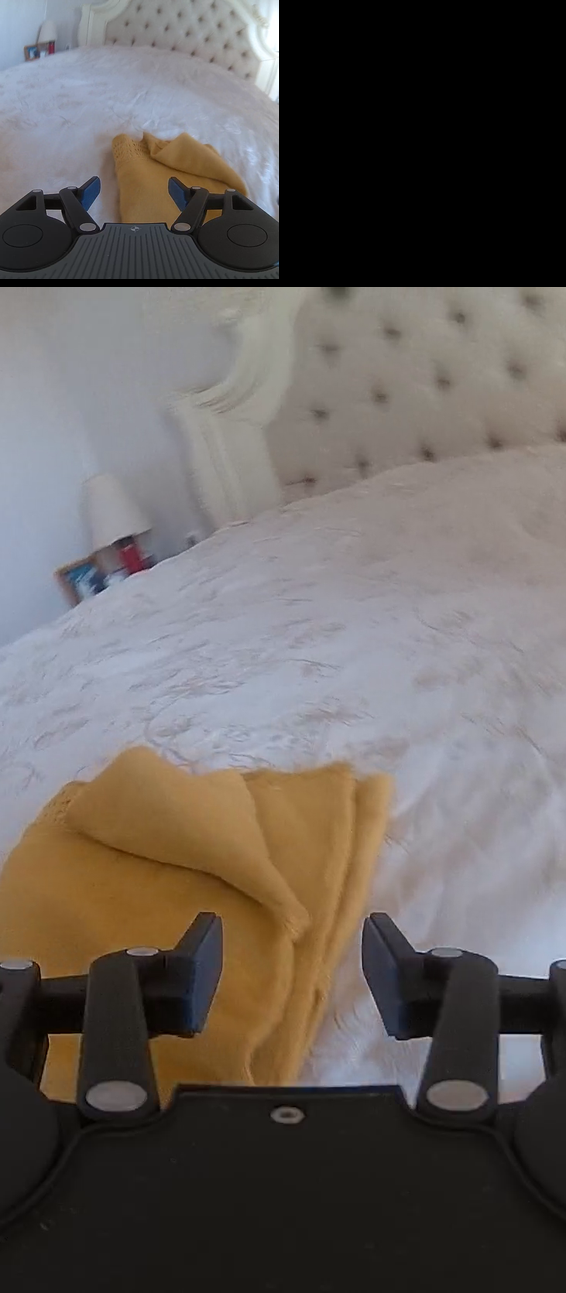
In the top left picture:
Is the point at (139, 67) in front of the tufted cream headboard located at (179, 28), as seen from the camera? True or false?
True

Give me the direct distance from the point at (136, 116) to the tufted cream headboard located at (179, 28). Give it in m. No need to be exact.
About 0.97 m

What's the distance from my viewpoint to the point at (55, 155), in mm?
About 236 mm

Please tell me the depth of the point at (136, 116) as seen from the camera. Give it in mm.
About 377 mm

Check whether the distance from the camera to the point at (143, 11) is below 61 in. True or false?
True

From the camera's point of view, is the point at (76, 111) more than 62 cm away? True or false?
False

